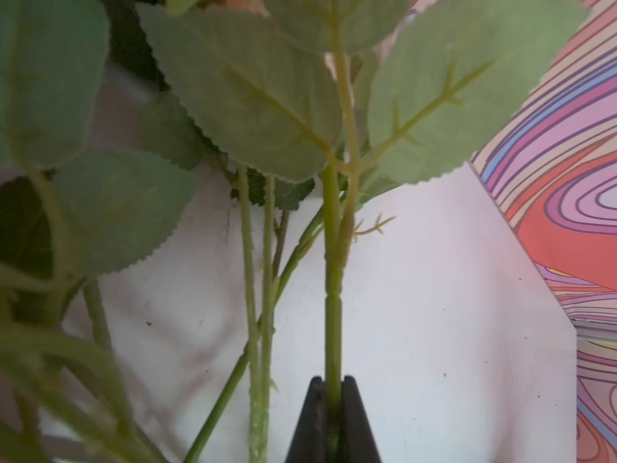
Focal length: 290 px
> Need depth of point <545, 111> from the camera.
295 mm
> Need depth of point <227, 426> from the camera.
144 mm
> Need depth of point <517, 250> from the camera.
414 mm
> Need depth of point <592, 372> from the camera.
609 mm
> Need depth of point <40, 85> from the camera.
65 mm
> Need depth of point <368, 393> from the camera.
204 mm
